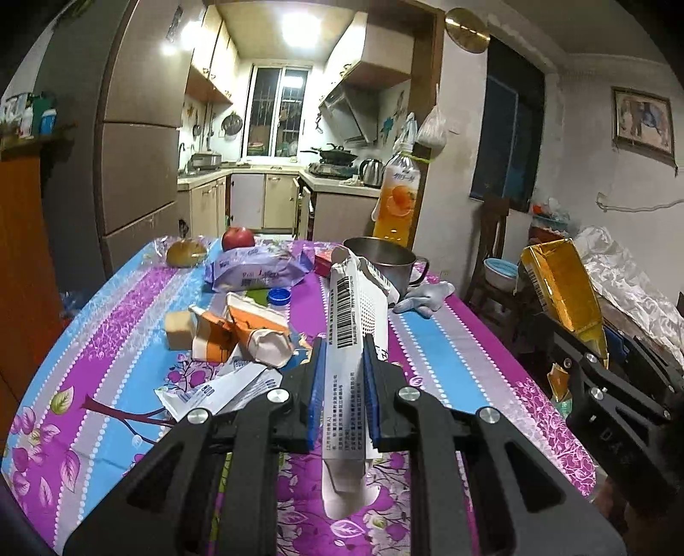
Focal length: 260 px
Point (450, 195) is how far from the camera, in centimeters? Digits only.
148.2
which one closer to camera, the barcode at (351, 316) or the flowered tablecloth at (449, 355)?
barcode
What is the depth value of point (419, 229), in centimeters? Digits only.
153.9
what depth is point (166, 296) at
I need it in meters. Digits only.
0.401
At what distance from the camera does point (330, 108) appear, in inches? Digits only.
95.0
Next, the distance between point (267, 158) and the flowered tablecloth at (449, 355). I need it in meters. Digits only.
3.527
